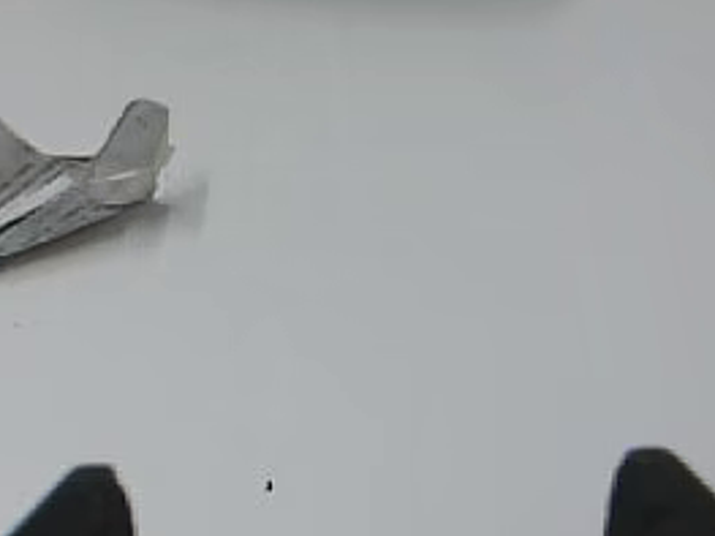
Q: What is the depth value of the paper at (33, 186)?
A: 410 millimeters, roughly.
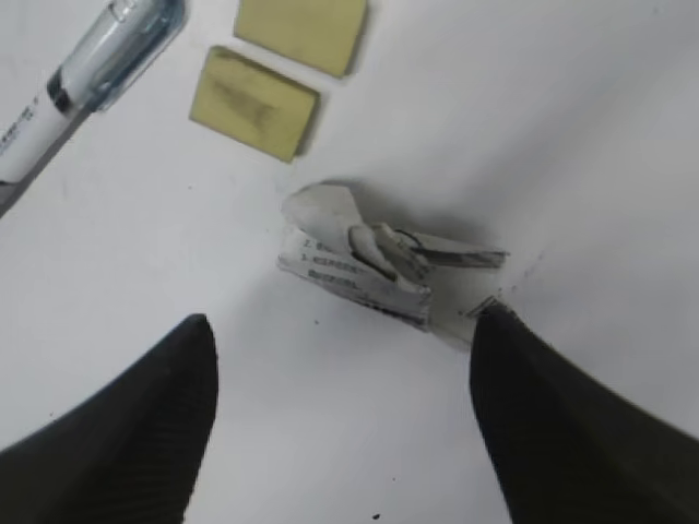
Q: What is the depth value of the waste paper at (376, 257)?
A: 140 millimeters, roughly.
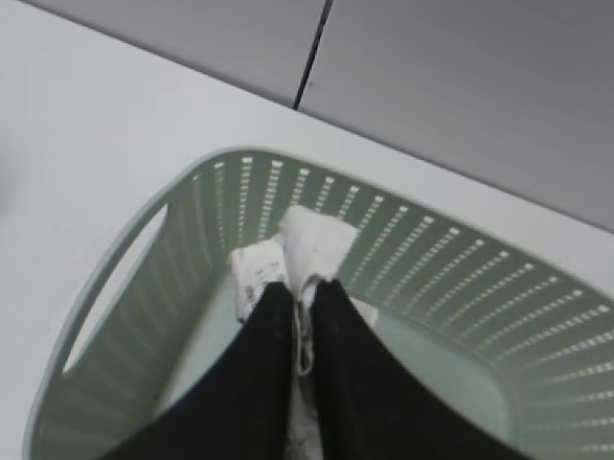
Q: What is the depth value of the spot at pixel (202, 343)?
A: 231 millimeters, roughly.
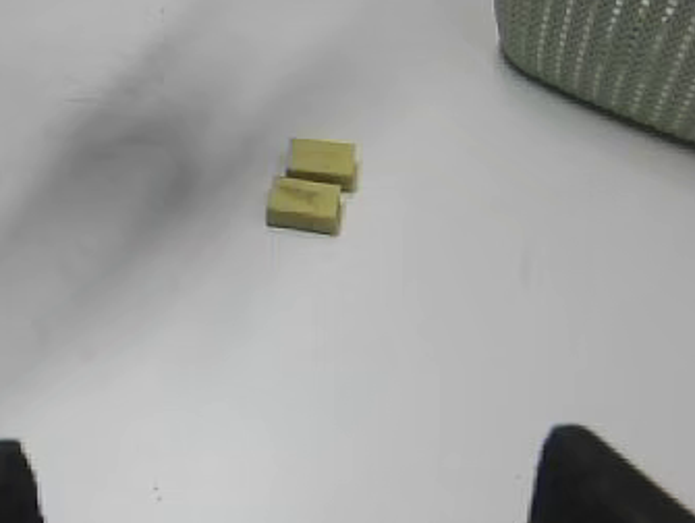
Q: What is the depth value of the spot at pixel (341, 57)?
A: 528 millimeters, roughly.
